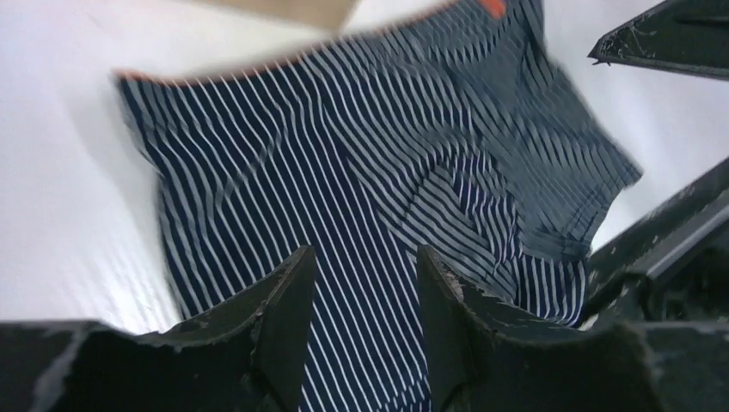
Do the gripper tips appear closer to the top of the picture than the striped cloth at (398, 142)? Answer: no
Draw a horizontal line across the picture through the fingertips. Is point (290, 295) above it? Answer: no
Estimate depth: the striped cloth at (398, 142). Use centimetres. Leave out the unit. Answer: 25
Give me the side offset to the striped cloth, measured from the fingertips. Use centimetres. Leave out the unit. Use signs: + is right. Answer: 2
